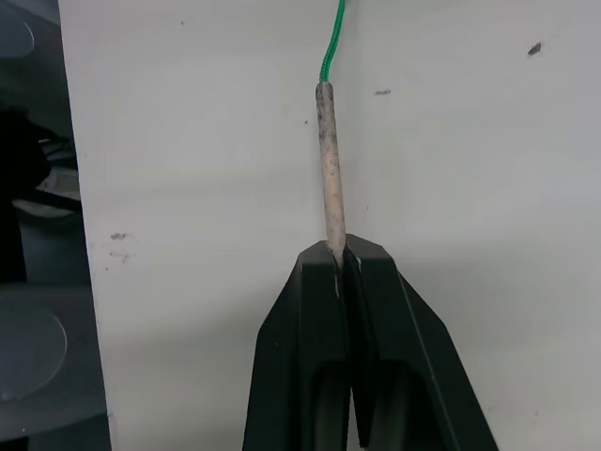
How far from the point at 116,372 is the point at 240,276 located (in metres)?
0.043

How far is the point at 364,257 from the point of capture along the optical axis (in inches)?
3.00

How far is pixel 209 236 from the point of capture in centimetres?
11.3

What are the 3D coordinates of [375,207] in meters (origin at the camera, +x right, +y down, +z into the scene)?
(0.023, -0.005, 0.114)

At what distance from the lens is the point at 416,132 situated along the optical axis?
0.407 feet

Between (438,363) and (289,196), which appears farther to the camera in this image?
(289,196)

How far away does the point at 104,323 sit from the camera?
106mm

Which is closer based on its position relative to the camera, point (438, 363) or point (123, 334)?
point (438, 363)

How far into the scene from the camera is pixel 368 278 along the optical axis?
7.1 centimetres

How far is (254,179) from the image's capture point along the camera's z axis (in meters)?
0.118

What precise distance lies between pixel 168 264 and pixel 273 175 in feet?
0.139

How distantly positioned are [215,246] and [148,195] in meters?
0.028

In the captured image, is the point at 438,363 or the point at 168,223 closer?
the point at 438,363

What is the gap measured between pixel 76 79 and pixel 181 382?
10.9 cm

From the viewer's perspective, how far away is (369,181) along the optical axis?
0.117m

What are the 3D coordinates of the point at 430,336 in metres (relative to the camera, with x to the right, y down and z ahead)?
(0.023, 0.020, 0.064)

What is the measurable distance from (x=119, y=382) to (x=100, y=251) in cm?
3.9

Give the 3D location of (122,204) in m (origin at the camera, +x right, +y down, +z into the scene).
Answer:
(-0.057, -0.006, 0.116)

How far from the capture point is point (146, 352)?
0.104m

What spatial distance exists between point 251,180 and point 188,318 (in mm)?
46

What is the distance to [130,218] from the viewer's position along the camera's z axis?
0.378 feet
